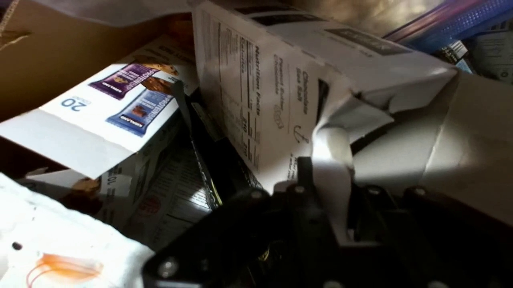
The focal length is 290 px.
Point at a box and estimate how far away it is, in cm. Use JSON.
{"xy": [104, 129], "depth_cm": 23.8}
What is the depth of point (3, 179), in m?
0.193
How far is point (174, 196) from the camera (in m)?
0.424
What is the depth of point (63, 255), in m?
0.232
